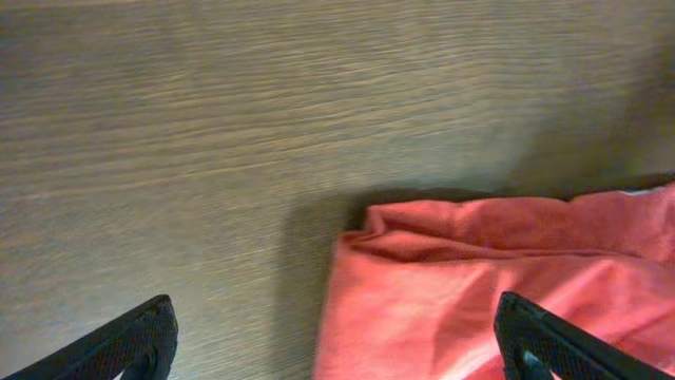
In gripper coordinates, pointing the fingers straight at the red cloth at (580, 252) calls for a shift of 0.152 m right and 0.056 m down.
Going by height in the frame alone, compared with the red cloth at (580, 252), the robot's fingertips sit lower.
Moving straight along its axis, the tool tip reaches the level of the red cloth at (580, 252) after 0.103 m.
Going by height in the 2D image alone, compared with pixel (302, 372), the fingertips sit higher.
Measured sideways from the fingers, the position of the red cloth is 0.152 m right.
